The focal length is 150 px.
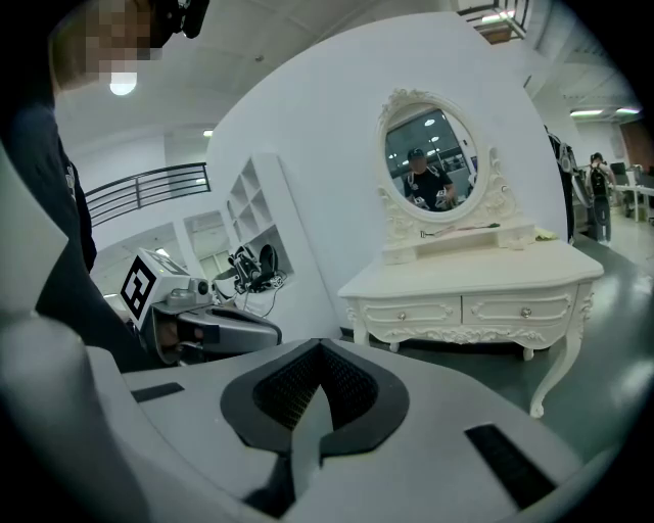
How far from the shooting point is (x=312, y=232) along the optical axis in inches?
45.71

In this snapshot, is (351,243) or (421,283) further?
(351,243)

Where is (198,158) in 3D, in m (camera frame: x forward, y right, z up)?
(2.518, -2.830, 2.298)

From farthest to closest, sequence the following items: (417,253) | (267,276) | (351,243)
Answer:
1. (267,276)
2. (351,243)
3. (417,253)

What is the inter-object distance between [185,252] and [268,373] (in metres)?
3.37

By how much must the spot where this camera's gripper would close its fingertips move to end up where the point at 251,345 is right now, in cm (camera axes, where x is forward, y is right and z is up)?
(2.6, -6.4, -3.1)

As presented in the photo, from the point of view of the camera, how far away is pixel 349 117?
2.122 feet

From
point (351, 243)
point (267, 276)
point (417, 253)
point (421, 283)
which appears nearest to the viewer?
point (421, 283)

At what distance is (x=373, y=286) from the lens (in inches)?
23.66

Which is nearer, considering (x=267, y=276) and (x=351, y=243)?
(x=351, y=243)

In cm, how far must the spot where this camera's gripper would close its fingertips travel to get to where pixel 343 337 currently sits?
154.8

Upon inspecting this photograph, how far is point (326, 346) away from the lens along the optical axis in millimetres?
96

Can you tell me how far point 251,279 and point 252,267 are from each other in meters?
0.13

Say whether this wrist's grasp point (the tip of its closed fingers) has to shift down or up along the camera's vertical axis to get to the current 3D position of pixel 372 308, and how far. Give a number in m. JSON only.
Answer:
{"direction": "down", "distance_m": 0.137}

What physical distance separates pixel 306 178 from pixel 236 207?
0.95m

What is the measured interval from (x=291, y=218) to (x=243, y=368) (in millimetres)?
1265

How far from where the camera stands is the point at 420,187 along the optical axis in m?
0.61

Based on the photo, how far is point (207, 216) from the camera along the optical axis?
8.985 ft

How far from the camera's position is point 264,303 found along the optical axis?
109.0cm

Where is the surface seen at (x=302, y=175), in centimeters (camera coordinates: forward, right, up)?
(101.6, -15.3, 61.2)

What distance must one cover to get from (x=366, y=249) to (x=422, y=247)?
329mm

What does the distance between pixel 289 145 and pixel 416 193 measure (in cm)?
95.2

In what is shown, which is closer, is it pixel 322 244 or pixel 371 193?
pixel 371 193

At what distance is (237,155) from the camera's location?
1.48m

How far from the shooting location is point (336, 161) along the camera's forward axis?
0.81m

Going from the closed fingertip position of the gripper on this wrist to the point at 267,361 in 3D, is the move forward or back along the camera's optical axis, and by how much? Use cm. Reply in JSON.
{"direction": "back", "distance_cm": 3.4}

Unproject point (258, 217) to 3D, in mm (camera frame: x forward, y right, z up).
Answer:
(1246, -573, 377)
